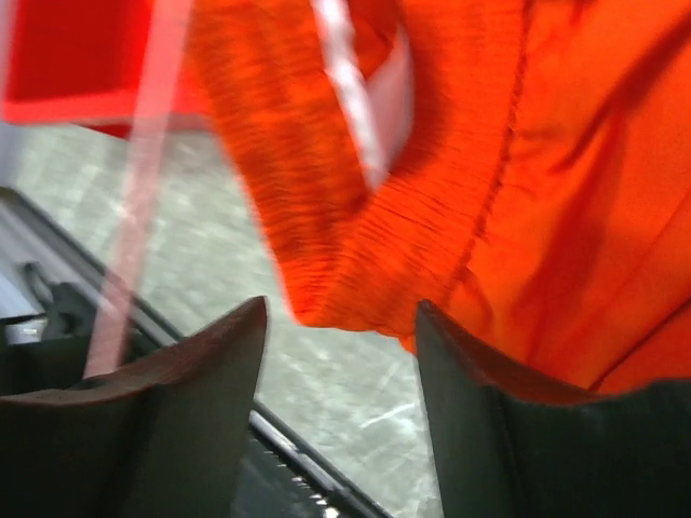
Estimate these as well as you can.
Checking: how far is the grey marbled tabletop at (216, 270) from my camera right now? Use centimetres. Roughly 30.0 centimetres.
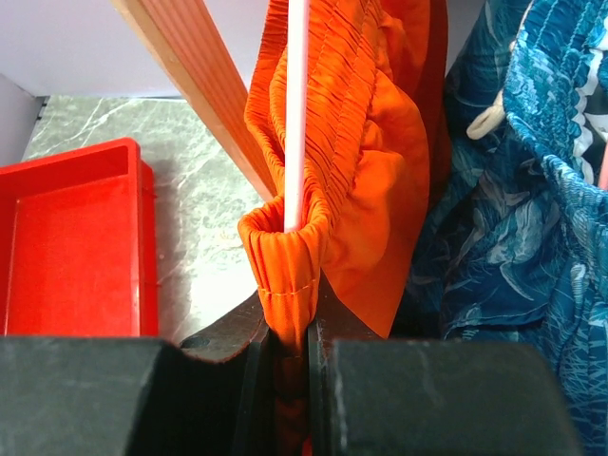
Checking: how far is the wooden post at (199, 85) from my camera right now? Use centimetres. Roughly 22.5 centimetres.
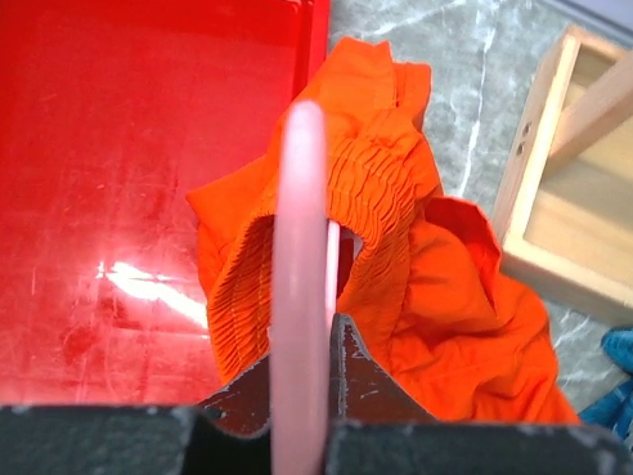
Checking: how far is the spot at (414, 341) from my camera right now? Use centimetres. Roughly 31.1 centimetres.
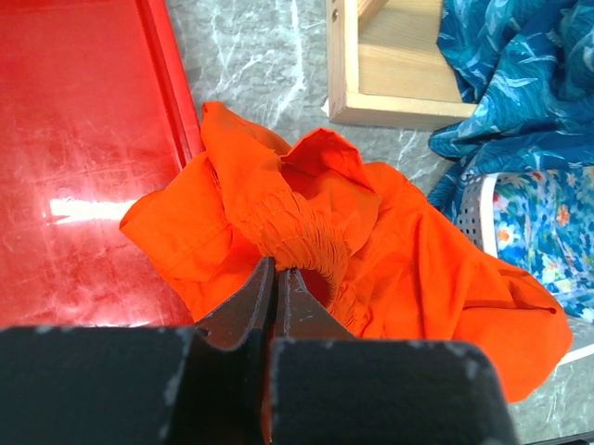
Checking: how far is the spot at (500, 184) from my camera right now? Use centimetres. Roughly 41.5 centimetres.
